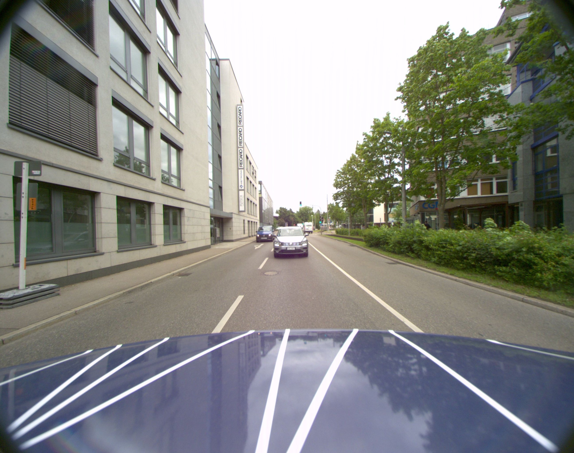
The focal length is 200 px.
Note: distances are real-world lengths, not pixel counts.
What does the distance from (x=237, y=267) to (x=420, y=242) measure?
25.6ft

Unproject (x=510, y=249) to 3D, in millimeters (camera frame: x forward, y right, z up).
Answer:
(4652, 5140, -476)

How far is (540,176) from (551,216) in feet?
13.9

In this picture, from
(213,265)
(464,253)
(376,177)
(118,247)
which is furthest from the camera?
(376,177)

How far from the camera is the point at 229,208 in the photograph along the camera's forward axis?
2273 cm

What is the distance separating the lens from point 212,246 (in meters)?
18.7

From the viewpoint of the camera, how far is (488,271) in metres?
5.50

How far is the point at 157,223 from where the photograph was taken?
9.52 m

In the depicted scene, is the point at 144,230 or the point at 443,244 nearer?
the point at 443,244

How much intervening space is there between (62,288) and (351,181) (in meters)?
31.9

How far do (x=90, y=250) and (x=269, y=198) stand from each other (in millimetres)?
61319

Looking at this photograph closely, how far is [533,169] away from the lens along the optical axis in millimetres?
14181

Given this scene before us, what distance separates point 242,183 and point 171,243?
51.5 ft

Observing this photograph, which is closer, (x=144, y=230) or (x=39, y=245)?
(x=39, y=245)

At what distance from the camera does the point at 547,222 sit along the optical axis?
15410mm

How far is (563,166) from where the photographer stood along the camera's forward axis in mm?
11178

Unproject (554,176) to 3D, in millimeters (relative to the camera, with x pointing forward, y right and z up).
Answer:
(12484, 16509, 3240)

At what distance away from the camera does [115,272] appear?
7132 millimetres

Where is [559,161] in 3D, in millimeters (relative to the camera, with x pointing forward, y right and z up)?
(11293, 15203, 3789)

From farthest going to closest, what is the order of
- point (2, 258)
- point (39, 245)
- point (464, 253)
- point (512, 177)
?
point (512, 177)
point (464, 253)
point (39, 245)
point (2, 258)

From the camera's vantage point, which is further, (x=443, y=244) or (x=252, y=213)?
(x=252, y=213)

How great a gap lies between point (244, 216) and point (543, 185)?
27614 millimetres

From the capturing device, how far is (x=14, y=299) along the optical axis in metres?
4.18
